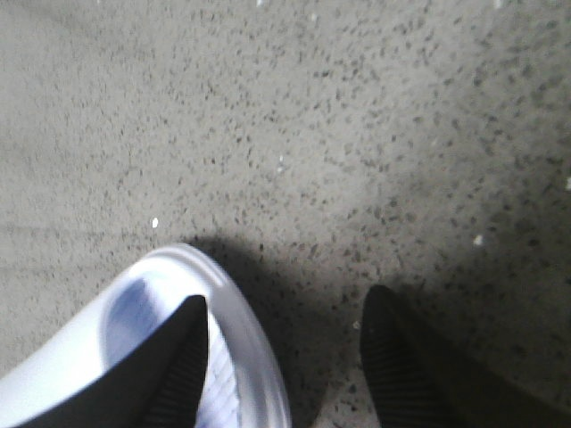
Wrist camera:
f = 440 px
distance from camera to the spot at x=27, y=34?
From the viewpoint of this photo, the spot at x=27, y=34 is 349 millimeters away.
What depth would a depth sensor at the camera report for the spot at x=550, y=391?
The spot at x=550, y=391 lies at roughly 100 millimeters from the camera.
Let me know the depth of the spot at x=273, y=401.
The spot at x=273, y=401 has a depth from the camera of 124 millimeters.
